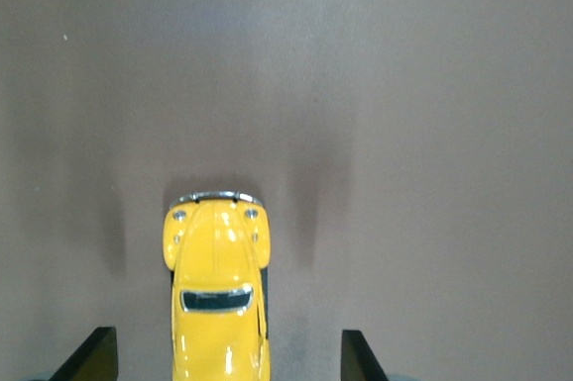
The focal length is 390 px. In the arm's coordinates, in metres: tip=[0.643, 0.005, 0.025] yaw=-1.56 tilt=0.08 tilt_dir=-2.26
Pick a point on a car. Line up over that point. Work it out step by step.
Car: at (217, 238)
Where the gripper would land: (232, 337)
Offset right in the image ≈ -0.006 m
Offset up in the image ≈ 0.042 m
Image right, in the arm's axes = (cos(yaw), sin(yaw)) = (cos(-1.56), sin(-1.56)) = (0.011, -1.000)
Image up, in the arm's axes = (-sin(yaw), cos(yaw)) = (1.000, 0.011)
Move = offset right × image right + offset up × image up = -0.006 × (0.011, -1.000) + 0.042 × (1.000, 0.011) = (0.042, 0.006) m
Goal = tip + move = (0.643, 0.005) + (0.042, 0.006) = (0.685, 0.011) m
Distance to move = √(0.042² + 0.006²) = 0.042 m
Lined up to begin with (within 0.02 m)? 0.042 ≥ 0.02, so no
